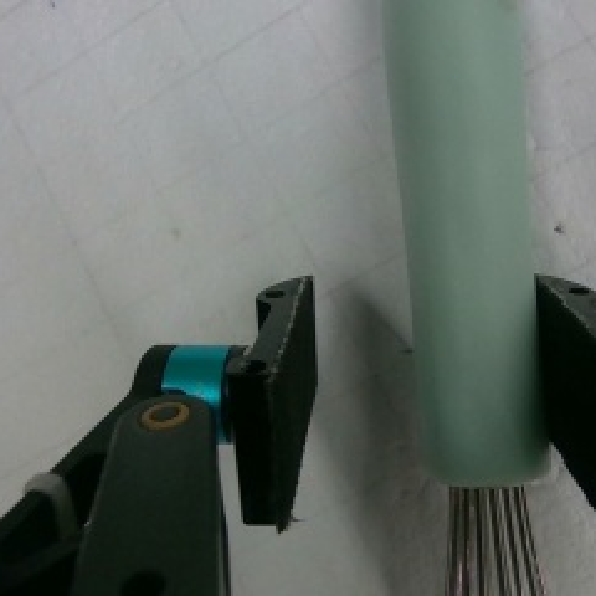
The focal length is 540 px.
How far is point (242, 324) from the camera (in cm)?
11.8
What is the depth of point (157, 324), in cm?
12.1
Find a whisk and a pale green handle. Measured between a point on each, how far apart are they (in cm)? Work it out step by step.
Whisk: at (495, 567), depth: about 8.9 cm
Pale green handle: at (455, 60), depth: about 7.9 cm
Offset in the image plane: about 8.0 cm
Depth offset = 8.9 - 7.9 = 1.0 cm
Total distance = sqrt(offset in the image plane^2 + depth offset^2) = sqrt(8.0^2 + 1.0^2) = 8.1 cm
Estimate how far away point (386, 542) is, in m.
0.112
